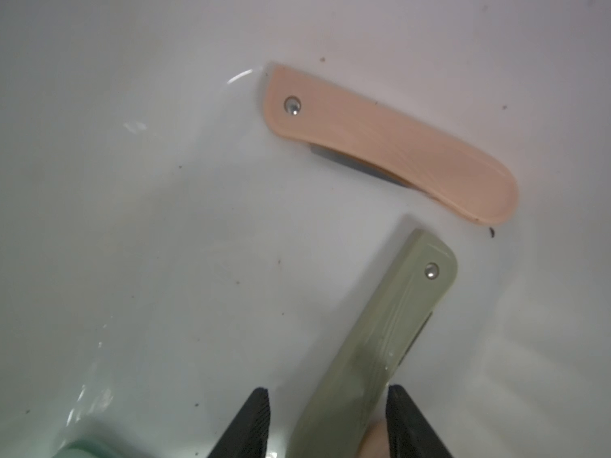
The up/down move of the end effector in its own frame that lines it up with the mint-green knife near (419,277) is 3 centimeters up.
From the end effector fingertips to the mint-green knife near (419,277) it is 5 centimeters.
